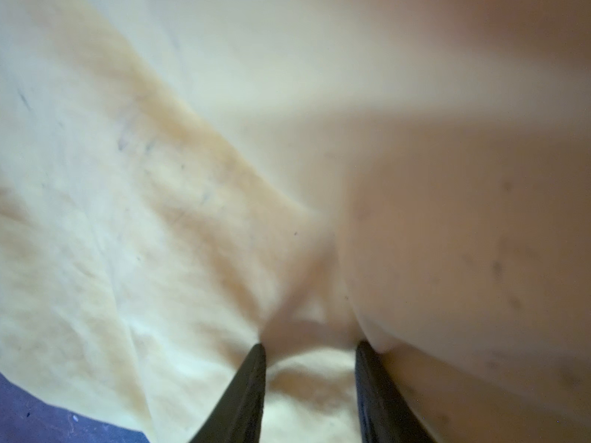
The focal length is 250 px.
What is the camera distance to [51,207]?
11.9 cm

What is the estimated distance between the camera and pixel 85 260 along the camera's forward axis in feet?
0.402

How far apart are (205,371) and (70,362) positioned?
0.272ft

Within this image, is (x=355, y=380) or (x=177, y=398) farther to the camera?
(x=177, y=398)

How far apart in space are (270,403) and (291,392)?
11mm

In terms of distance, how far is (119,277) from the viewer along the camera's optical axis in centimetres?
10.9

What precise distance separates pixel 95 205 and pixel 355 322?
4.30 inches

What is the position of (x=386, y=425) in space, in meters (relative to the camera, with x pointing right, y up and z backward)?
(0.022, -0.046, -0.061)

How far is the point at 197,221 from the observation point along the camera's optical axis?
9.2 centimetres

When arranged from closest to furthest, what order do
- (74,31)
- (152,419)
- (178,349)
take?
1. (74,31)
2. (178,349)
3. (152,419)

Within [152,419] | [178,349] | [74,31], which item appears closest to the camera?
[74,31]

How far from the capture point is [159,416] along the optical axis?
130mm

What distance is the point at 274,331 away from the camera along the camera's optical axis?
0.101m

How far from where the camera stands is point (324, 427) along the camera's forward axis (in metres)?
0.100

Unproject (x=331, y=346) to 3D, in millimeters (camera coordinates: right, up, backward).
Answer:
(14, -44, -95)

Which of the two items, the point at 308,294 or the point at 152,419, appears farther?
the point at 152,419

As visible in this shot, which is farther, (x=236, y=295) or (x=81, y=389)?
(x=81, y=389)

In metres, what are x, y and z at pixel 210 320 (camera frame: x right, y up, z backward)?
(-0.034, -0.038, -0.105)

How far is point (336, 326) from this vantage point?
3.74 inches

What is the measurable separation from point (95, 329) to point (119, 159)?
9.1cm

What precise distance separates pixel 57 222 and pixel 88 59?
0.073 meters

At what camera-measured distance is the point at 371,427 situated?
0.245ft

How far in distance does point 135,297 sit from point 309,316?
2.88 inches
